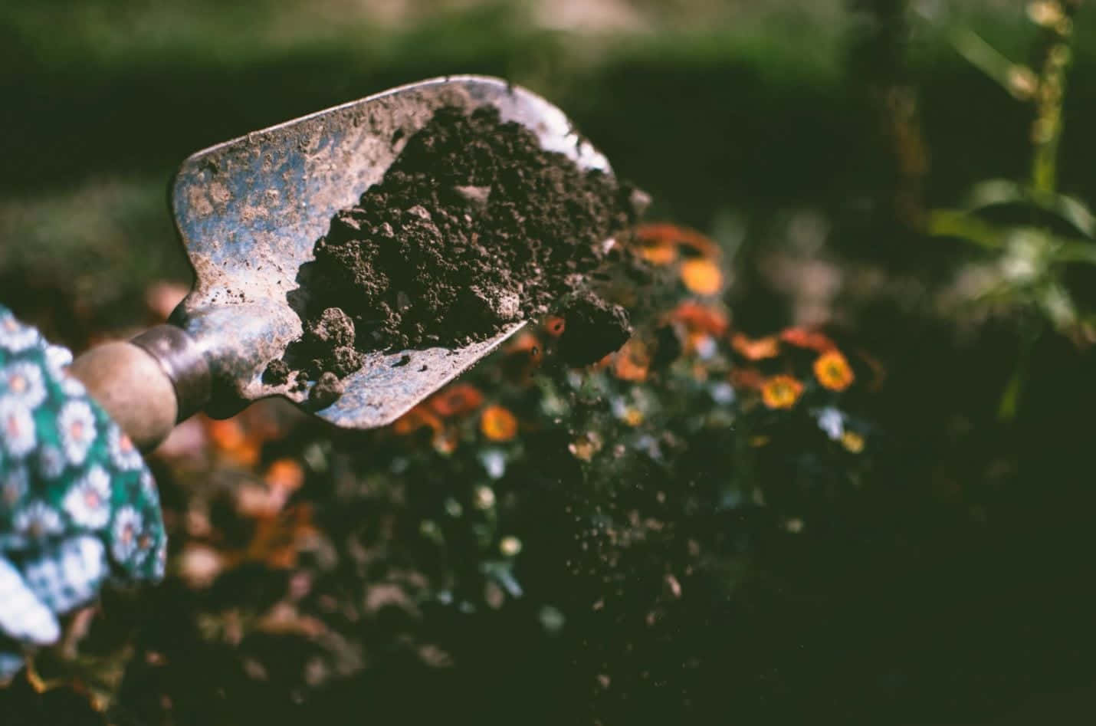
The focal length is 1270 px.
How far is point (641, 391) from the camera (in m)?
0.501
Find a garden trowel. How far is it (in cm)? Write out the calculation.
Pixel: (267, 251)
Edges: (119, 418), (500, 80)
Span in pixels = sqrt((500 - 119)^2 + (418 - 80)^2) = 509 px
Physical span ≈ 18.4 cm
Distance from the camera = focal length * physical span / span in pixels = 1270 * 18.4 / 509 = 45.9 cm
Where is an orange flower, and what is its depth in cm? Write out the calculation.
Pixel: (675, 238)
Edges: (636, 231), (718, 247)
Span in pixels = sqrt((718 - 636)^2 + (247 - 231)^2) = 84 px
Physical span ≈ 3.6 cm
Distance from the camera = focal length * physical span / span in pixels = 1270 * 3.6 / 84 = 54.4 cm
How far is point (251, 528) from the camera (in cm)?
57.5
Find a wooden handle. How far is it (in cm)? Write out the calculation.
Pixel: (130, 389)
Edges: (91, 349), (168, 432)
Span in pixels = sqrt((168 - 91)^2 + (432 - 349)^2) = 113 px
Physical span ≈ 3.4 cm
Distance from the camera = focal length * physical span / span in pixels = 1270 * 3.4 / 113 = 38.2 cm
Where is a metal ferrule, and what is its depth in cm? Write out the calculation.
Pixel: (180, 366)
Edges: (155, 326), (204, 407)
Span in pixels = sqrt((204 - 155)^2 + (407 - 326)^2) = 95 px
Physical span ≈ 3.0 cm
Distance from the camera = focal length * physical span / span in pixels = 1270 * 3.0 / 95 = 40.1 cm
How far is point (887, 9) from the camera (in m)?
0.703
